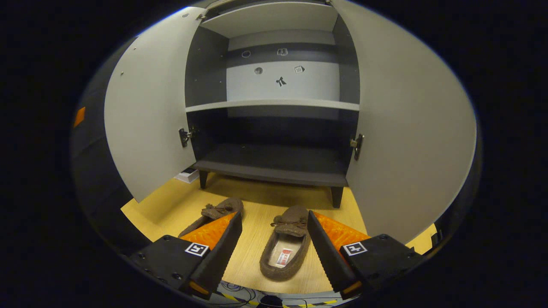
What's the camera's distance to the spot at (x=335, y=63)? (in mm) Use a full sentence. In camera coordinates, the spot at (x=335, y=63) has a depth of 387 mm.
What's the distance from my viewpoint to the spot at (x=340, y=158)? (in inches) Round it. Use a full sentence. From the lens, the spot at (x=340, y=158) is about 16 in away.
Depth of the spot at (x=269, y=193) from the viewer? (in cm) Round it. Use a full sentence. The spot at (x=269, y=193) lies at roughly 44 cm from the camera.
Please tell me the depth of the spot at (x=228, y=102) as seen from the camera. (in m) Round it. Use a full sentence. The camera sees the spot at (x=228, y=102) at a depth of 0.28 m.
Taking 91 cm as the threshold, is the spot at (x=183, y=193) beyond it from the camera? Nope.
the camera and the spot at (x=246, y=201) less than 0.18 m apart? Nope.
